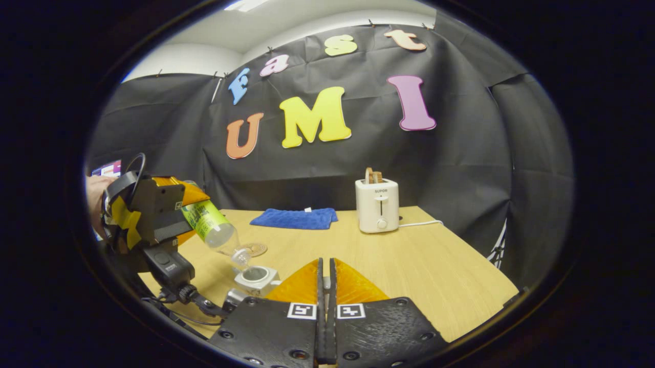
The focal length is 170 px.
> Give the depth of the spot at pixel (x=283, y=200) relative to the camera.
35.1 inches.
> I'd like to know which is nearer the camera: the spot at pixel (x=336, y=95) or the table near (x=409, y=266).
The table near (x=409, y=266).
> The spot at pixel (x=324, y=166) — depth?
30.2 inches.
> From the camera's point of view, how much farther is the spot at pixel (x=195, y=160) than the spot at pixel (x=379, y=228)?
23.6 inches.
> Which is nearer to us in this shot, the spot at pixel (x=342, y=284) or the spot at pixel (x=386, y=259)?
The spot at pixel (x=342, y=284).
